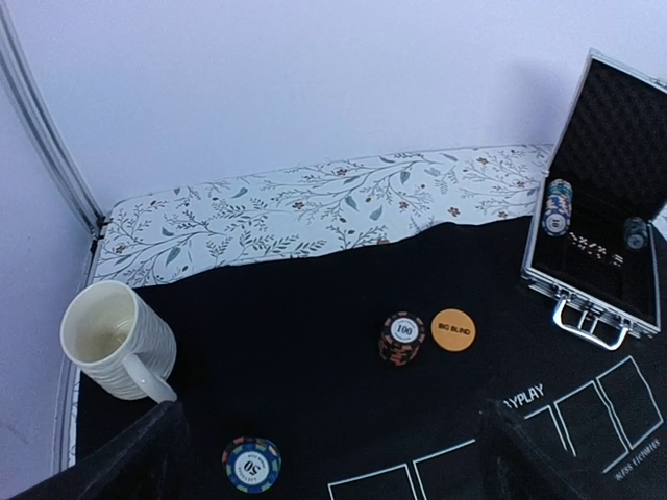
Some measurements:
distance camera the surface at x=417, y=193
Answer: about 48.8 cm
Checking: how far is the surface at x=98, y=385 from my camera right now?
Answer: about 31.2 cm
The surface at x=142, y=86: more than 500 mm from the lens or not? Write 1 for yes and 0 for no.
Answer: 0
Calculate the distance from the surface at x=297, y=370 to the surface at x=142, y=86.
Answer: about 39.0 cm
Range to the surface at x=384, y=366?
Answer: about 33.0 cm
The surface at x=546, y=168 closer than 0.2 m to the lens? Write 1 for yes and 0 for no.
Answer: 0
